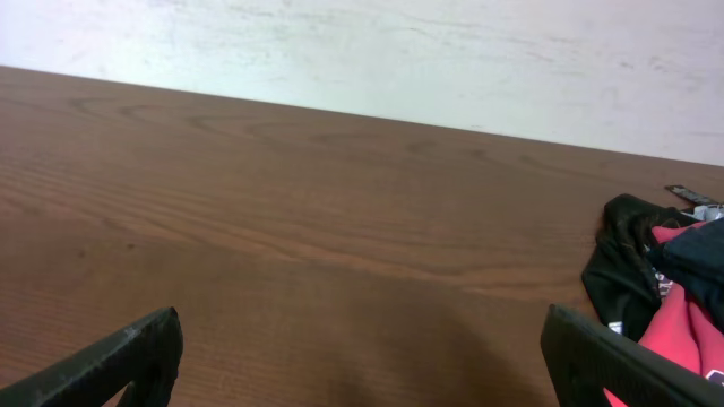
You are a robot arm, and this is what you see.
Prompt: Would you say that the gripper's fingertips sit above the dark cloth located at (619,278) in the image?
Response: No.

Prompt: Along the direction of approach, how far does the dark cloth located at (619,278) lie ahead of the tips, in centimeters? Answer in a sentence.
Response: Projected onto the approach axis, the distance from the fingertips to the dark cloth located at (619,278) comes to 20.4 centimeters.

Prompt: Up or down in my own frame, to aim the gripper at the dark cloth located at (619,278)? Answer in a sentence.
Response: For pointing at the dark cloth located at (619,278), the required vertical shift in the tool frame is down.

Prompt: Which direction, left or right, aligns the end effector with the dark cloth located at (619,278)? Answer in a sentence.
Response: From the hand's current position, the dark cloth located at (619,278) is to the right.

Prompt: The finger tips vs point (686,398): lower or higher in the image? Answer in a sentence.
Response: In the image, the finger tips appear higher than point (686,398).

